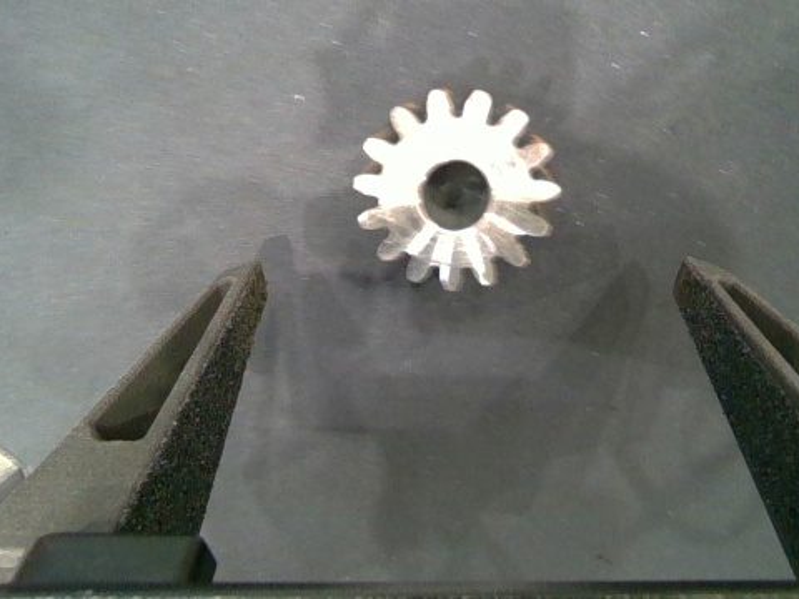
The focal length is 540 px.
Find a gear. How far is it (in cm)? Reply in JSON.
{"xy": [455, 188], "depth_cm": 12.4}
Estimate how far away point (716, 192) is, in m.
0.131
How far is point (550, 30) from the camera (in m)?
0.121
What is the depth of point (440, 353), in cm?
15.5
